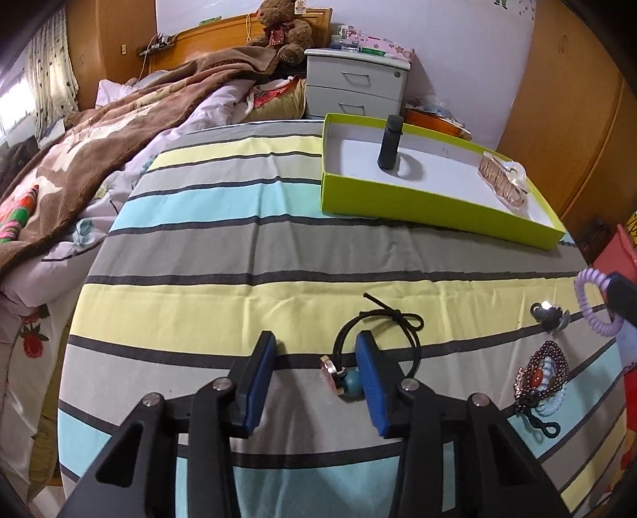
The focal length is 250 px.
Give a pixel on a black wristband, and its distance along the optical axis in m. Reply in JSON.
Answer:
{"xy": [389, 144], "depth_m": 0.194}

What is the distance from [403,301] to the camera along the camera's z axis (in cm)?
14.3

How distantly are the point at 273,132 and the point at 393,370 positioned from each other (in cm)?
29.3

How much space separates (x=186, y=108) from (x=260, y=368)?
27.89 inches

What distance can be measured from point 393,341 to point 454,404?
6.1 centimetres

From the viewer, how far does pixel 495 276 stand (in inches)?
6.24

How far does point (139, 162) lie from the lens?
0.34 meters

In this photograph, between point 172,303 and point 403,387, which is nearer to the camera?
point 403,387

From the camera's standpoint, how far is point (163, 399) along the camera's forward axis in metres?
0.07

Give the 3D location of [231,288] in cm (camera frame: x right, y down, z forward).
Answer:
(-5.0, 0.8, 14.2)

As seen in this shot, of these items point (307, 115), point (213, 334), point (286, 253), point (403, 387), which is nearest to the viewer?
point (403, 387)

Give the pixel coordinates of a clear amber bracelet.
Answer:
[504,181]

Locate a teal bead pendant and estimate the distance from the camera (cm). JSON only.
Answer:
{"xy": [350, 383], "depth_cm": 10.6}

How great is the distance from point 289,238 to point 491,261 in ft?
0.55

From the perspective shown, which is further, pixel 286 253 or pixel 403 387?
pixel 286 253

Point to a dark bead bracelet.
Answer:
(543, 372)

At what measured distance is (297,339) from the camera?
12.7 cm

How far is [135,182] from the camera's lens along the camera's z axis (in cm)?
33.5

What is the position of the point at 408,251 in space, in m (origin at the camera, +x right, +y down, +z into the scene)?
(0.067, -0.017, 0.166)

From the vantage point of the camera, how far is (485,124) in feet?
3.04

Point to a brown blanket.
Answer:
(98, 159)

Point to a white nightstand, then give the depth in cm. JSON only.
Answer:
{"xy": [354, 83], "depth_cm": 71.5}

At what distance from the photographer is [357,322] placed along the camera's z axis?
13.4cm
